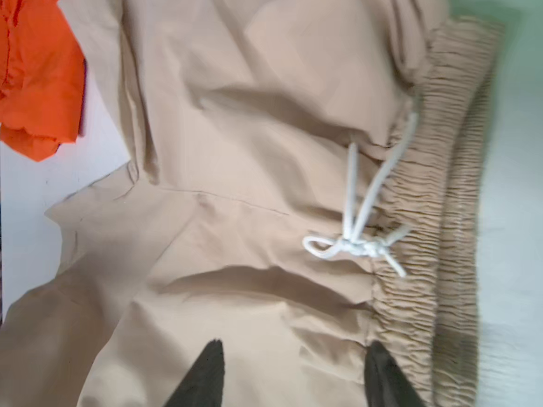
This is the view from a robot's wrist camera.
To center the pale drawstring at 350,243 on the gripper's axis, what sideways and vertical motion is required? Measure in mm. right: 38mm and down: 38mm
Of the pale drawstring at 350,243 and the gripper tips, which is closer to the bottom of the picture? the gripper tips
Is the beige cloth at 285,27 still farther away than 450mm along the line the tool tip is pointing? nope
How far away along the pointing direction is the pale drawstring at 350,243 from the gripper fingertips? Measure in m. ~0.100m
